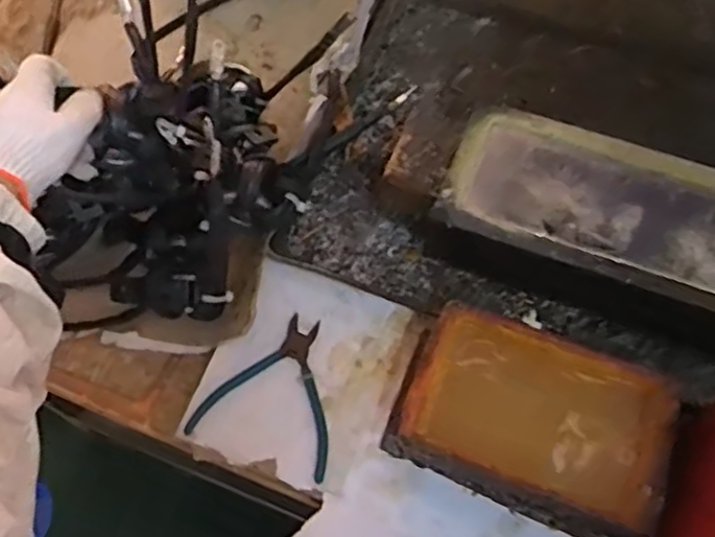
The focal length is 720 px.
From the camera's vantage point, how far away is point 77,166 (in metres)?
0.570

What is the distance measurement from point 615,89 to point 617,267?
0.335m

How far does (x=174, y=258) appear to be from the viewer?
701 mm

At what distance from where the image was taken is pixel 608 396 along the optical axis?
0.587 meters

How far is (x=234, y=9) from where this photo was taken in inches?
35.23

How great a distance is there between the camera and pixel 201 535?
1313 mm

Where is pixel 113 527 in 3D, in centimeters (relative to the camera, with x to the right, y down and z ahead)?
(-46.4, 49.1, 135.3)

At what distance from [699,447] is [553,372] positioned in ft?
0.408

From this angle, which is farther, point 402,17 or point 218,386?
point 402,17

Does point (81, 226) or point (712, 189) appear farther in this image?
point (81, 226)

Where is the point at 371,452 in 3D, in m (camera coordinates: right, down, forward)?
(0.012, 0.161, 0.621)

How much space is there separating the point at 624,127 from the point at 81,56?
0.654 meters

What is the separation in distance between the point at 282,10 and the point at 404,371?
47.7cm

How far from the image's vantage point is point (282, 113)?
2.742 feet

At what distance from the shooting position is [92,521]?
1.365 m

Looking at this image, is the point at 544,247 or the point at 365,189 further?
the point at 365,189

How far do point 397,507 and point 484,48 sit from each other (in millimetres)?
525

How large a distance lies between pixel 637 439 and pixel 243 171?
1.314 ft

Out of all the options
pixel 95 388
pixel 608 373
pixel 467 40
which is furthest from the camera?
pixel 467 40

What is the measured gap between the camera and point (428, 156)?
0.674m

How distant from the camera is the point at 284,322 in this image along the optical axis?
0.674 metres

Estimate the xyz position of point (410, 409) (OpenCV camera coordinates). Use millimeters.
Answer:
(43, 113, 576)

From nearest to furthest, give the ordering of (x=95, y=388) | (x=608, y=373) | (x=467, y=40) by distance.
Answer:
(x=608, y=373)
(x=95, y=388)
(x=467, y=40)
